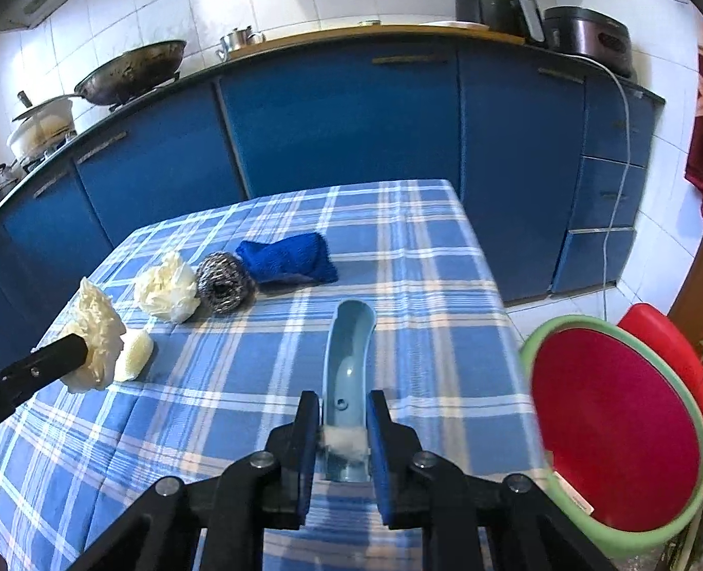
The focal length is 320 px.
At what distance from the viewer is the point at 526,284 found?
899 mm

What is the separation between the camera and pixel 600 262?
0.86 metres

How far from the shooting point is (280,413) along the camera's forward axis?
17.5cm

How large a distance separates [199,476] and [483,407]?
0.564 feet

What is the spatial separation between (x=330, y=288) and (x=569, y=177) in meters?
0.80

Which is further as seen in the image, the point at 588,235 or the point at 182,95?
the point at 588,235

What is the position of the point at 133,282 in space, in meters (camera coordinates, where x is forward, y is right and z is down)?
(0.334, -0.278, -0.012)

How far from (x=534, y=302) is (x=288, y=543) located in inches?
42.55

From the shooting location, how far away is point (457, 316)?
0.21 metres

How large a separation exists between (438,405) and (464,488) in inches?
4.24

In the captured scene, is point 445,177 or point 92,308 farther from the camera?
point 445,177

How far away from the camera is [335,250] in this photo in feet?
1.00

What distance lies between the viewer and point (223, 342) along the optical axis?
229mm

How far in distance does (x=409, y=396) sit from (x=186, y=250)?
337 mm

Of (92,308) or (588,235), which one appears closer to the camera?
(92,308)

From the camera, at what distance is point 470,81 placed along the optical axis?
20.55 inches

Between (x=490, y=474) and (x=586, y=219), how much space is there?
96.5 cm

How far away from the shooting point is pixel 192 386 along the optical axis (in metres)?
0.20

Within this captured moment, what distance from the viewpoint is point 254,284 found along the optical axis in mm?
281

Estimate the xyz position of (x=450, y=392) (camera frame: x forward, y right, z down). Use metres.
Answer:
(0.171, 0.059, 0.061)

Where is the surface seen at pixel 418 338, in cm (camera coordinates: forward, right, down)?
(20.7, 4.5, 3.5)

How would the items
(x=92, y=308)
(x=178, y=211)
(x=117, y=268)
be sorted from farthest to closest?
1. (x=178, y=211)
2. (x=117, y=268)
3. (x=92, y=308)

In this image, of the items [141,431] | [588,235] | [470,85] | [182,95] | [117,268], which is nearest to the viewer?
[141,431]
